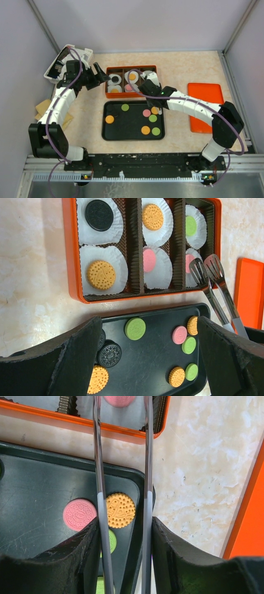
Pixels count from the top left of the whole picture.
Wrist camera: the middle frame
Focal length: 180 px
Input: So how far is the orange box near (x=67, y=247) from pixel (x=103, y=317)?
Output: Taking depth into account, the orange box near (x=67, y=247) and pixel (x=103, y=317) are 12.2 cm apart.
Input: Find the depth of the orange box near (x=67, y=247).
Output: Seen from the camera, the orange box near (x=67, y=247) lies at a depth of 27.1 cm.
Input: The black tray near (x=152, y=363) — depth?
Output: In this image, the depth of the black tray near (x=152, y=363) is roughly 39.2 cm.
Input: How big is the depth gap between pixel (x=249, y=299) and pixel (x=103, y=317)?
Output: Compared with pixel (x=103, y=317), pixel (x=249, y=299) is farther from the lens by 29.2 cm.
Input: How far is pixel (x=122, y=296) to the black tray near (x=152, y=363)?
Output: Going straight from pixel (x=122, y=296) to the black tray near (x=152, y=363) covers 18.9 cm.
